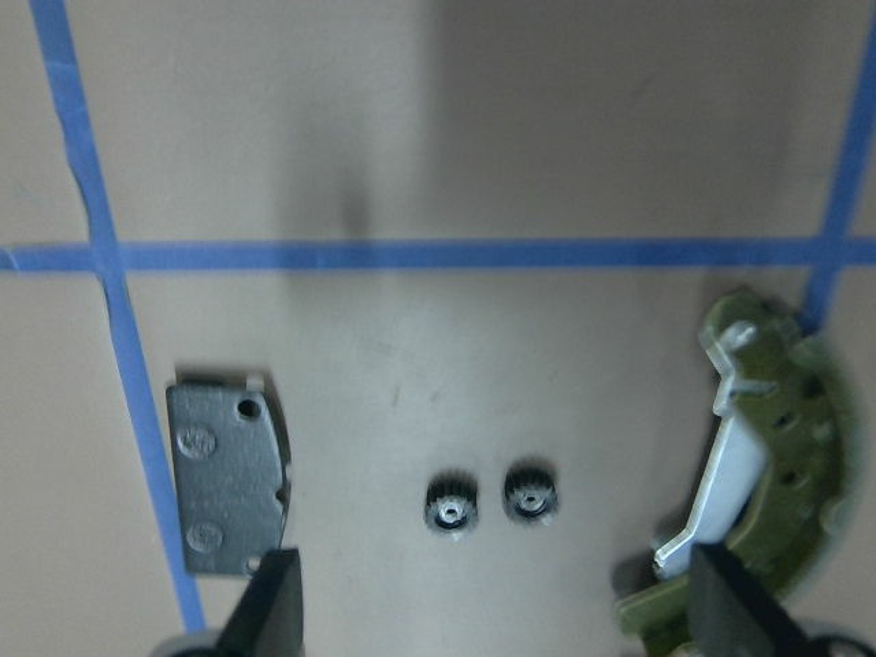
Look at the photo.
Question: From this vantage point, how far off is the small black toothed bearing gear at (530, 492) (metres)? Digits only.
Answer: 0.241

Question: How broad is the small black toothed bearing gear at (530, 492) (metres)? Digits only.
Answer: 0.020

